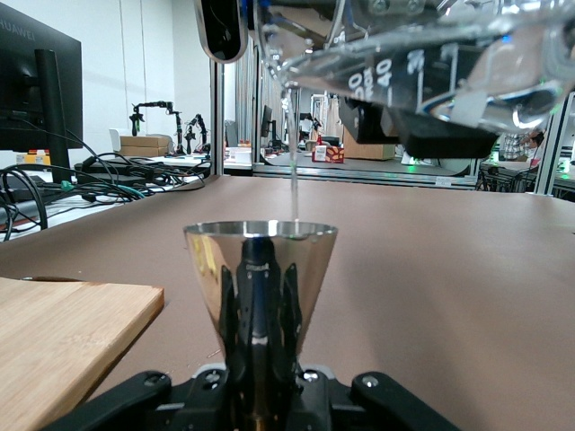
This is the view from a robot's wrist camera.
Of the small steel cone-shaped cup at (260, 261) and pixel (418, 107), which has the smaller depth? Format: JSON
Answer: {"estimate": "small steel cone-shaped cup at (260, 261)"}
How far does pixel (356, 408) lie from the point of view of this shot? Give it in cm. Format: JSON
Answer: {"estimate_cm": 10.7}
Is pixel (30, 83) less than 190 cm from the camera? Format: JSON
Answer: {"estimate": true}
